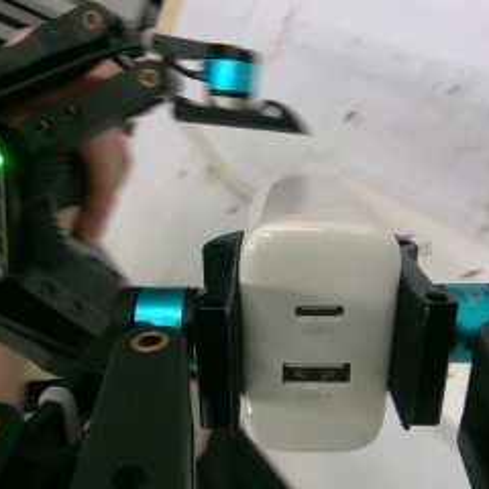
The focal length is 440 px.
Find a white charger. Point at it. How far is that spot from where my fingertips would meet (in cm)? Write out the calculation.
Where the fingertips would meet: pixel (295, 269), depth ≈ 11.2 cm
White charger: pixel (318, 331), depth ≈ 8.7 cm
Forward = object depth - fingertip depth = 8.7 - 11.2 = -2.5 cm
Right of the fingertips ≈ 0.3 cm
Down from the fingertips ≈ 1.1 cm
Distance = √(forward² + right² + down²) = √((-2.5)² + 0.3² + 1.1²) = 2.7 cm
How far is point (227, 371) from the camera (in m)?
0.081
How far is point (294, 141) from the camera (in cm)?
36.1
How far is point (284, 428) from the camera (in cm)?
9.4
